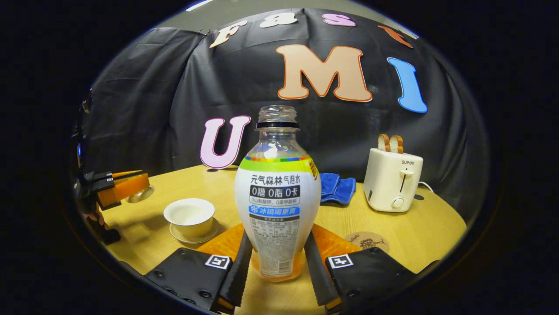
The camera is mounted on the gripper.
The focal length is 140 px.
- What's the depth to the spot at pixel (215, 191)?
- about 421 mm
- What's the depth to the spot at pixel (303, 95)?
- about 499 mm
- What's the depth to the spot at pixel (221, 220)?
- about 266 mm
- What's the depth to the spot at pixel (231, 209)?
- about 324 mm
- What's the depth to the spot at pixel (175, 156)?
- about 767 mm
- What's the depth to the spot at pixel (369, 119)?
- about 454 mm
